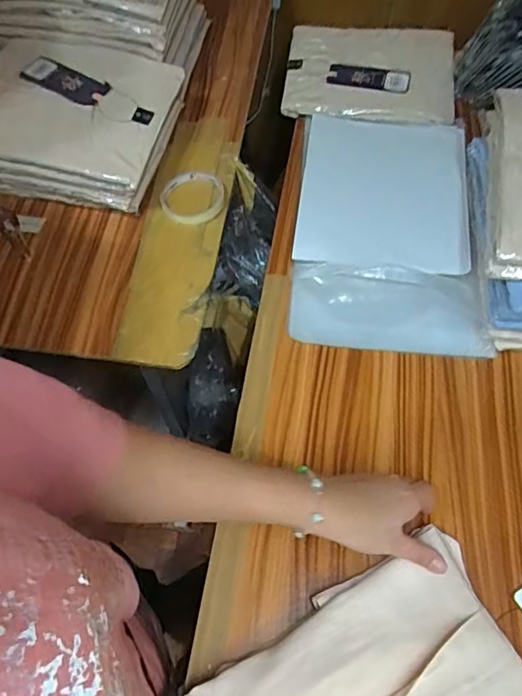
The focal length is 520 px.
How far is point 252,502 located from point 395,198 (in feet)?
1.809

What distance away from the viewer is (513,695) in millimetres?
409

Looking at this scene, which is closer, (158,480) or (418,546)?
(158,480)

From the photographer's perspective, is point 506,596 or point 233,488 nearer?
point 233,488

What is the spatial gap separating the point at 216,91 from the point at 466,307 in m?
0.517

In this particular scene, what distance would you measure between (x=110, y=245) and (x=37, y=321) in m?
0.133

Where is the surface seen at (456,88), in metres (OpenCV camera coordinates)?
(0.297, -0.394, 0.794)

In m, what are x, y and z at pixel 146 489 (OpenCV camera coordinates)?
(-0.078, 0.097, 0.358)

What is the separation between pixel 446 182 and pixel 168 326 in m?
0.444

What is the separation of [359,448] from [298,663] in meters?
0.202

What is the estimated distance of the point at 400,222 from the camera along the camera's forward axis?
0.781m

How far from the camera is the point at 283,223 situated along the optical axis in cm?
68.8

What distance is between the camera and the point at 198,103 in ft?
2.619

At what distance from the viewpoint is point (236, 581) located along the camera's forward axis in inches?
18.89

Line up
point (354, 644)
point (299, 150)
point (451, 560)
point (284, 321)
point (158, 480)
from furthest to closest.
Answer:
1. point (299, 150)
2. point (284, 321)
3. point (451, 560)
4. point (354, 644)
5. point (158, 480)

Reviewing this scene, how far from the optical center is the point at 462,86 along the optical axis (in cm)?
78.7

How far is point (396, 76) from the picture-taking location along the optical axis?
2.553ft

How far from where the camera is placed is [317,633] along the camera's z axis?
421 mm

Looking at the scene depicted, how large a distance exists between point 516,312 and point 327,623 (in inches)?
13.64

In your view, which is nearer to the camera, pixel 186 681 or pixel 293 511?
pixel 293 511

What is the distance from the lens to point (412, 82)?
78.8cm

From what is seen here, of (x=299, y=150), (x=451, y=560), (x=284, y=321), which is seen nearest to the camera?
(x=451, y=560)

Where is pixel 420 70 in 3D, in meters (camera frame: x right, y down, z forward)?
(0.246, -0.429, 0.809)
